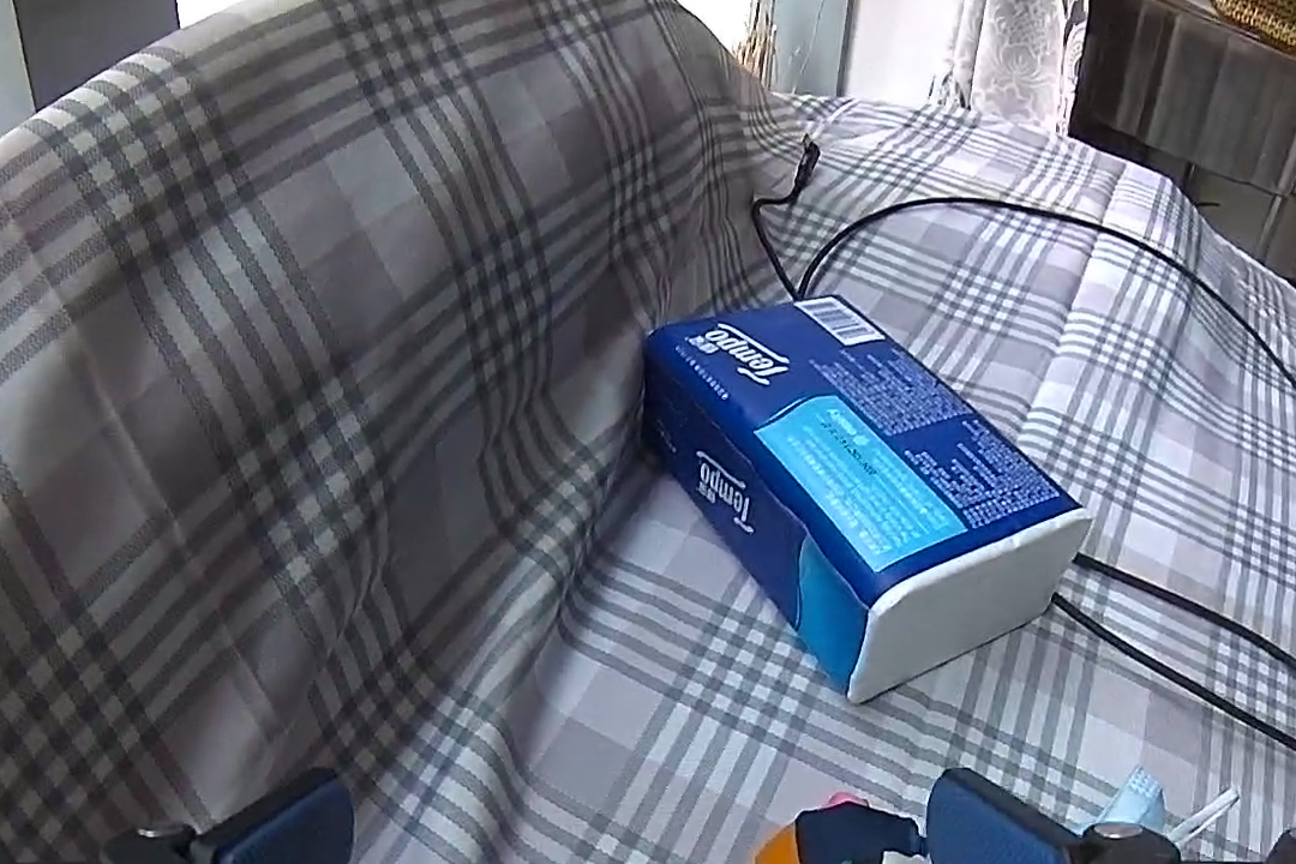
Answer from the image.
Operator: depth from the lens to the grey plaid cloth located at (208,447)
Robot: It's about 7.9 in away.
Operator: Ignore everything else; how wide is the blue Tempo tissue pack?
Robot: I'd put it at 4.0 in.
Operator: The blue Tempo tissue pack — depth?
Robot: About 10.6 in.
